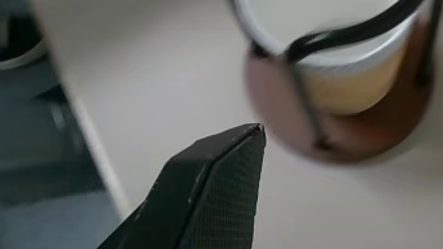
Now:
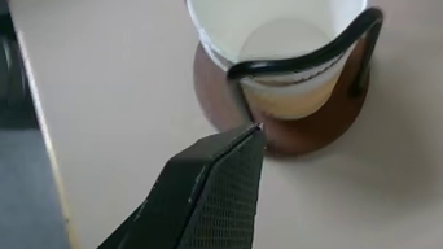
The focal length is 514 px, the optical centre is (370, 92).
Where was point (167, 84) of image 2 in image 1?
[219, 107]
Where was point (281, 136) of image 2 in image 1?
[346, 136]
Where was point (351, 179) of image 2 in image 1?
[430, 175]
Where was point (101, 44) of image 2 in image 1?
[145, 77]
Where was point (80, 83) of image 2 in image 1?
[131, 120]
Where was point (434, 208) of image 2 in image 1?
out of view
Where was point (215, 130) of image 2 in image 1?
[276, 145]
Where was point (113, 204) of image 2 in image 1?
hidden
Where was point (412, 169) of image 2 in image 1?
out of view
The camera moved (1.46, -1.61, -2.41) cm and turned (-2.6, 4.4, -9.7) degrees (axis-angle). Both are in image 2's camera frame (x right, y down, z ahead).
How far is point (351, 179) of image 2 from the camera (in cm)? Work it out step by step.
Match in image 1: (430, 175)
Lens distortion: small
With the camera's turn undone = (430, 175) rotated by (2.6, -4.4, 9.7) degrees = (378, 156)
Disparity in x = 378 - 351 = 27 px
Pixels from centre = 378 - 370 = 8 px
Depth = (focal length * move right - pixels from centre * move ahead) / disparity = (514 * 1.46 - 8 * (-2.41)) / 27 = (750.44 - (-19.28)) / 27 = 769.72 / 27 = 28.5 cm
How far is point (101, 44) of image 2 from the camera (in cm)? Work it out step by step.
Match in image 1: (145, 77)
Lens distortion: small
With the camera's turn undone = (145, 77) rotated by (2.6, -4.4, 9.7) degrees = (103, 10)
Disparity in y = 10 - 44 = -34 px
Pixels from centre = 10 - 92 = -82 px
Depth = (focal length * move down - pixels from centre * move ahead) / disparity = (514 * (-1.61) - (-82) * (-2.41)) / (-34) = (-827.54 - 197.62) / (-34) = -1025.16 / (-34) = 30.2 cm
